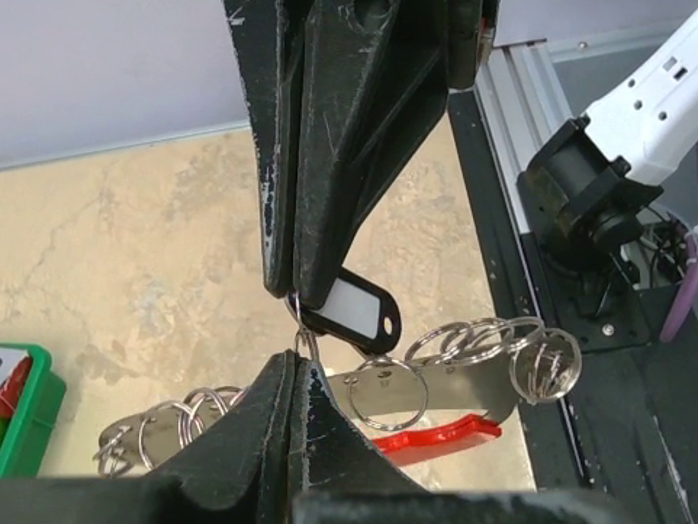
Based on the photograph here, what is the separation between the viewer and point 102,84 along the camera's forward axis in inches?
26.95

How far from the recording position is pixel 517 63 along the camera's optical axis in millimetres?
681

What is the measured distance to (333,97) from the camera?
0.422 feet

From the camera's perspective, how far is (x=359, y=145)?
5.73 inches

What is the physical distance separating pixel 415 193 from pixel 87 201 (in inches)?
15.32

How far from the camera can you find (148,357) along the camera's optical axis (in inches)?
21.61

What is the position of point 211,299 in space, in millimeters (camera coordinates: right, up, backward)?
(-141, -39, -574)

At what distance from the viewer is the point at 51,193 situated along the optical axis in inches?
26.83

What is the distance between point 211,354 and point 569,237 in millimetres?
338

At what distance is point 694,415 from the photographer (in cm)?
45.1

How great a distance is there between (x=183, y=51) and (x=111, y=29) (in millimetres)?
81

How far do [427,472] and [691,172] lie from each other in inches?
15.62

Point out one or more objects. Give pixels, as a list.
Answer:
- white window [349,311]
- red curved plastic tag [436,440]

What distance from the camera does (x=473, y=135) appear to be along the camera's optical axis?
0.643 metres

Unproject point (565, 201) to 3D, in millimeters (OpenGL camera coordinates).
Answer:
(161, 45, -428)

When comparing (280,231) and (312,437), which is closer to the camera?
(312,437)

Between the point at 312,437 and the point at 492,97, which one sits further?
the point at 492,97

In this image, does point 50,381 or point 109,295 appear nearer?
point 50,381
